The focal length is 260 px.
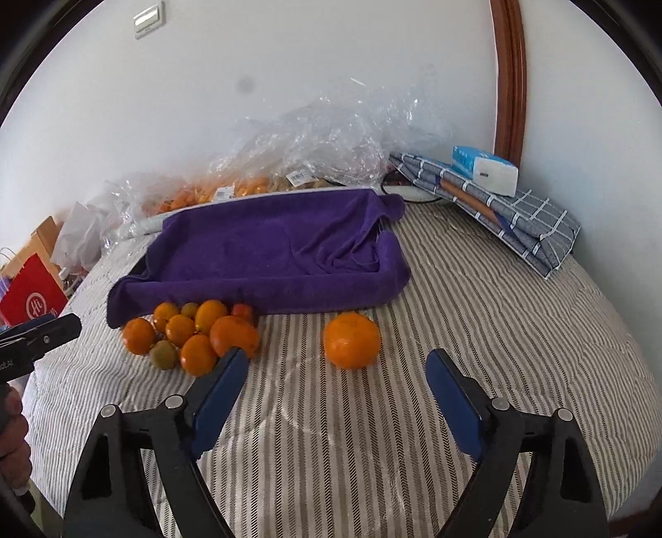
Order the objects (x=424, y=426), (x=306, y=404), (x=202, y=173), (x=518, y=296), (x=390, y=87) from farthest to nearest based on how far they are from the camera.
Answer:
(x=202, y=173) → (x=390, y=87) → (x=518, y=296) → (x=306, y=404) → (x=424, y=426)

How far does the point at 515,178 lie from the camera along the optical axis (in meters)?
0.33

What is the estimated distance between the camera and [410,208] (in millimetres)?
387

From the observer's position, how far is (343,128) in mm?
396

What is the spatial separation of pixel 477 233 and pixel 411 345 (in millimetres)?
227

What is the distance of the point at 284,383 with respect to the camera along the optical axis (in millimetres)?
182

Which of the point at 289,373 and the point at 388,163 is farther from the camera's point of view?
the point at 388,163

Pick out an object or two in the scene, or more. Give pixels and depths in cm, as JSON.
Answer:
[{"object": "empty purple-lined tray", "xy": [265, 248], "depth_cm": 31.8}, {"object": "bed", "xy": [476, 298], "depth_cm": 22.9}]

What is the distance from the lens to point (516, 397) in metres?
0.15

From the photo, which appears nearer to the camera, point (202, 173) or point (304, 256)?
point (304, 256)

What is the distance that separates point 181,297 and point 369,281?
0.19m

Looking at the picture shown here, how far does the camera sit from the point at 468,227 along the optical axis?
1.099 ft

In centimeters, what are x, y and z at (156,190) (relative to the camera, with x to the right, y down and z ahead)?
(-37.0, -18.7, 40.6)

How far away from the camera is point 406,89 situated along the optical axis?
0.41 m

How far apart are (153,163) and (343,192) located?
503 mm

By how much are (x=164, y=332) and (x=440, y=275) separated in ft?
0.96

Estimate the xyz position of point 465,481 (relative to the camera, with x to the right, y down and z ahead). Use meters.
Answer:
(0.083, 0.129, 0.110)

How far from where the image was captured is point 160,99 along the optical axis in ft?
1.21
